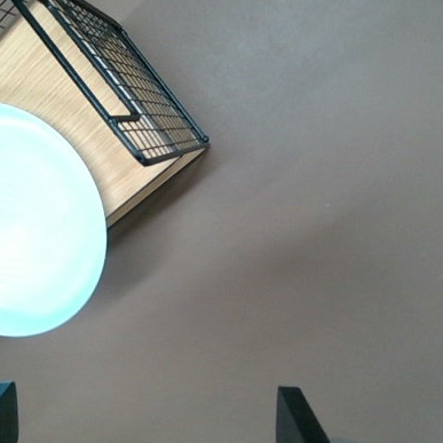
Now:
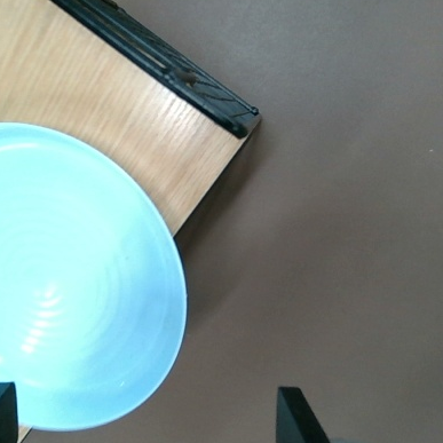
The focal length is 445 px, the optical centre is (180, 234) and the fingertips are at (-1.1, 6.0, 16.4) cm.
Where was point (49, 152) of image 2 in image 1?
[35, 134]
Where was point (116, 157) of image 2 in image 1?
[81, 150]
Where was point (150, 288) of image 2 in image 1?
[82, 247]
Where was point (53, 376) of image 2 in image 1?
out of view
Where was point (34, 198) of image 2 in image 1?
[16, 163]
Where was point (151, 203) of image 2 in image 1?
[97, 188]
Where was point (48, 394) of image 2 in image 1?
out of view
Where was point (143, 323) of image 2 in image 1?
[71, 272]
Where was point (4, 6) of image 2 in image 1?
[31, 23]
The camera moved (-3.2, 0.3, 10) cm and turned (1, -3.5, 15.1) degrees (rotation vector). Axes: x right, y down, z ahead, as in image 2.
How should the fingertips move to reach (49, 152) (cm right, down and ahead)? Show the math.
In image 1: (35, 134)
Lens distortion: small
With the camera's turn undone = (35, 134) rotated by (-1, 3.5, -15.1) degrees = (45, 181)
Disparity in y = 181 - 152 = 29 px
Pixels from centre = 181 - 234 = -53 px
Depth = (focal length · move down - pixels from centre · move ahead) / disparity = (445 · 0.3 - (-53) · 10) / 29 = (133.5 - (-530)) / 29 = 663.5 / 29 = 22.9 cm
Right of the camera = (x - centre x) · depth / focal length = (49 - 180) · 22.9 / 445 = -6.7 cm
Down from the camera = (y - centre y) · depth / focal length = (152 - 234) · 22.9 / 445 = -4.2 cm
Offset = (right, down, depth) - fingertips = (-6.7, -4.2, 22.9) - (-1.1, 6.0, 16.4) = (-5.6, -10.2, 6.5) cm
Between the fingers? no
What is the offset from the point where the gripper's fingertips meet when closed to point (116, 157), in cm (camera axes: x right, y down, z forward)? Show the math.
In image 1: (81, 150)
Lens distortion: small
With the camera's turn undone = (81, 150) rotated by (-1, 3.5, -15.1) degrees = (92, 184)
Disparity in y = 184 - 157 = 27 px
Pixels from centre = 184 - 234 = -50 px
Depth = (focal length · move down - pixels from centre · move ahead) / disparity = (445 · 0.3 - (-50) · 10) / 27 = (133.5 - (-500)) / 27 = 633.5 / 27 = 23.5 cm
Right of the camera = (x - centre x) · depth / focal length = (116 - 180) · 23.5 / 445 = -3.4 cm
Down from the camera = (y - centre y) · depth / focal length = (157 - 234) · 23.5 / 445 = -4.1 cm
Offset = (right, down, depth) - fingertips = (-3.4, -4.1, 23.5) - (-1.1, 6.0, 16.4) = (-2.3, -10.1, 7.1) cm
Between the fingers? no
